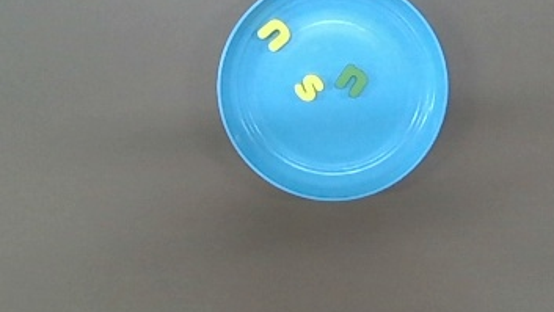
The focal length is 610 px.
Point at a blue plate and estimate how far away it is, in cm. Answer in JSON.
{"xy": [333, 157], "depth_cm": 55.0}
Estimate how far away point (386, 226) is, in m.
0.57
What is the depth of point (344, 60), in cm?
53.4
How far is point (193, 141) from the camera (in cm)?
55.5
